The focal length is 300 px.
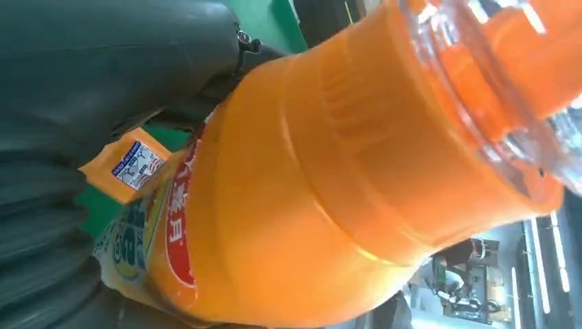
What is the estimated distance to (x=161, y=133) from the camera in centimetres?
41.3

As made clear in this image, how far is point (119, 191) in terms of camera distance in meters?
0.307

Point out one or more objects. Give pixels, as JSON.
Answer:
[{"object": "bottle", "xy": [330, 171]}]

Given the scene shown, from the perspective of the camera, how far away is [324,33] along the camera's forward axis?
77.5 cm
